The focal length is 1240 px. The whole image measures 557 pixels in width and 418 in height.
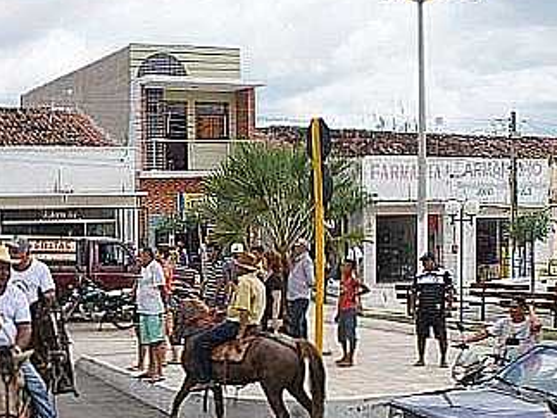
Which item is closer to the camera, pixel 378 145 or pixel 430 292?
pixel 430 292

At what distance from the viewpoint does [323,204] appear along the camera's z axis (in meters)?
14.4

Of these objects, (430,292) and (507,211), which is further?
(507,211)

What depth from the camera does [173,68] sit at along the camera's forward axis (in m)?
42.7

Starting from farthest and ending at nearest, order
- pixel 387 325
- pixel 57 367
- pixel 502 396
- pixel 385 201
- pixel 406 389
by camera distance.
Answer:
pixel 385 201 → pixel 387 325 → pixel 406 389 → pixel 57 367 → pixel 502 396

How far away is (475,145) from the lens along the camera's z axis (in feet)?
166

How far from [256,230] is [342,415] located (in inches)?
709

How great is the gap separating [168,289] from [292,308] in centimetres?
201

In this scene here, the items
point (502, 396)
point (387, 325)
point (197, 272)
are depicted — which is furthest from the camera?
point (197, 272)

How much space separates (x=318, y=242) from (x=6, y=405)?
7.10 m

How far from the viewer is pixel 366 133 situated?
1896 inches

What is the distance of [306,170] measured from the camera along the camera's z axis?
1207 inches

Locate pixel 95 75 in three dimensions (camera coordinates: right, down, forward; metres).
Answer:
(-6.87, -5.05, 46.36)

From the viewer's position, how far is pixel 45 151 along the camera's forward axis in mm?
38999

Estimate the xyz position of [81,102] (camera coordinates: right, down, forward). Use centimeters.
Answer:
(-763, -414, 4785)

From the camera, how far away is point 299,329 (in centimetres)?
1844

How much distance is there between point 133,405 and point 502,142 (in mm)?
38787

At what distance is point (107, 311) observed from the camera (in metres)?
25.4

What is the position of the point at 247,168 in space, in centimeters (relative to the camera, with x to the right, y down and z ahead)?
(-78, -101, 3114)

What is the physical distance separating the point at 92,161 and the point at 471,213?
525 inches

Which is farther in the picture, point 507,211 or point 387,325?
point 507,211

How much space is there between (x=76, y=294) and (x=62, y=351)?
41.2 feet

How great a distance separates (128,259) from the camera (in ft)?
88.5
